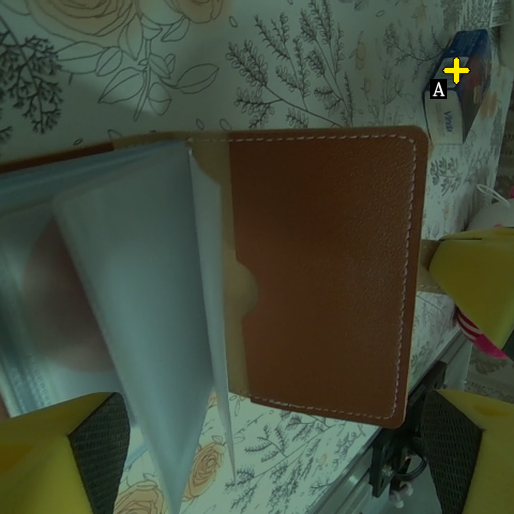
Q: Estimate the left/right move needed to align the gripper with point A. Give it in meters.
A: right 0.137
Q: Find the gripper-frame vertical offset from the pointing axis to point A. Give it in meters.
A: up 0.063
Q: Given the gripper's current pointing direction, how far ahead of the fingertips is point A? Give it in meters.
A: 0.265
